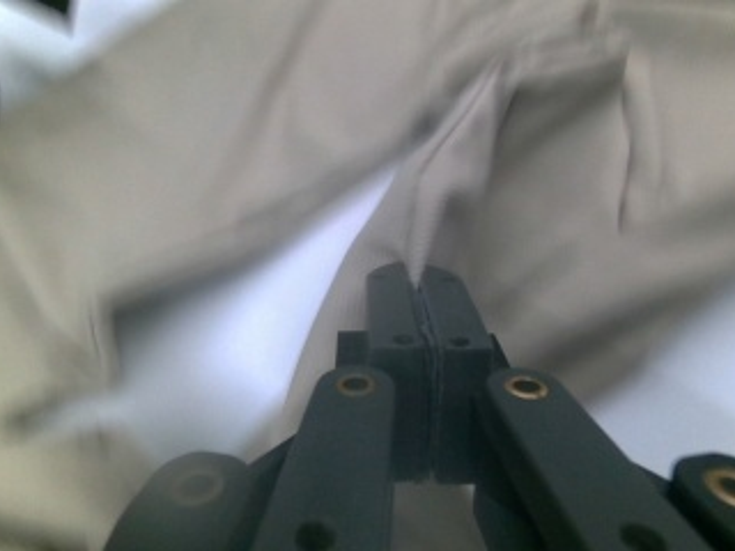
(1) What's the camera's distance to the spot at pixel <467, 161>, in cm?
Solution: 16.8 centimeters
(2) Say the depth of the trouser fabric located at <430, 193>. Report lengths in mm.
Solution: 160 millimeters
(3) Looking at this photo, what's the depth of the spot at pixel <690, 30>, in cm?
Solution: 18.7 centimeters
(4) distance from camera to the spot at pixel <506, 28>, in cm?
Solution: 21.4 centimeters
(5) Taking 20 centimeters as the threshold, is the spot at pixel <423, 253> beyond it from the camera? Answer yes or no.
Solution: no
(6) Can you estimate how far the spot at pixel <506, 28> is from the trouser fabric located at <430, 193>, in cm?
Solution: 10.4 centimeters
